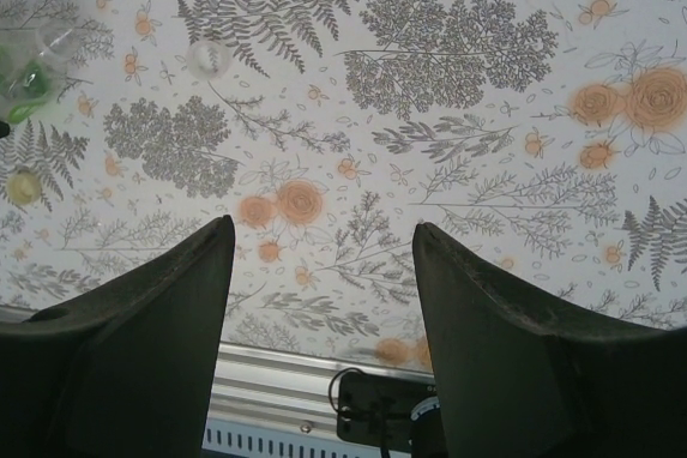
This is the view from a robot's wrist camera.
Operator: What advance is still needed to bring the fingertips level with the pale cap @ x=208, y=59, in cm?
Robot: approximately 24.0 cm
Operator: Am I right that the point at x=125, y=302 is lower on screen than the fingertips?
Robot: yes
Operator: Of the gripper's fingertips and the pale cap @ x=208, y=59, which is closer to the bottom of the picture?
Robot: the gripper's fingertips
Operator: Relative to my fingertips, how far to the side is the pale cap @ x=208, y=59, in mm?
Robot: left: 100 mm
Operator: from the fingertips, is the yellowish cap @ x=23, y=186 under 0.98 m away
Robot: yes
